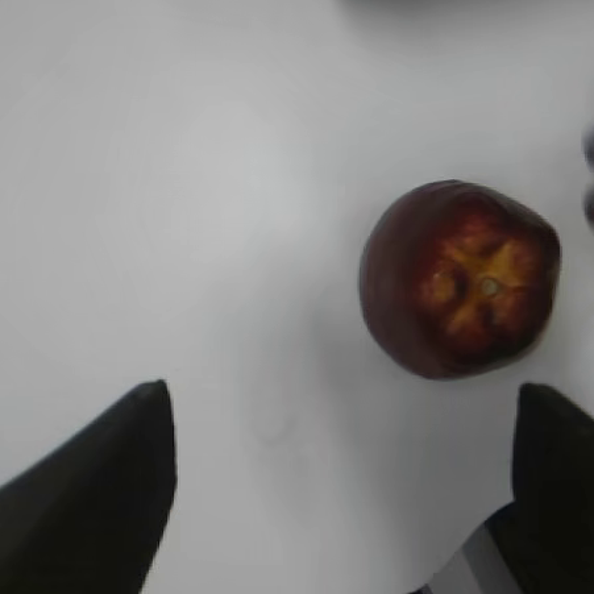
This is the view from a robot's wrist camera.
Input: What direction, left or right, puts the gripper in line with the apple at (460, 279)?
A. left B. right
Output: B. right
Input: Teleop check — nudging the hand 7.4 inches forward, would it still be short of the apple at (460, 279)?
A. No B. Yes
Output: A. No
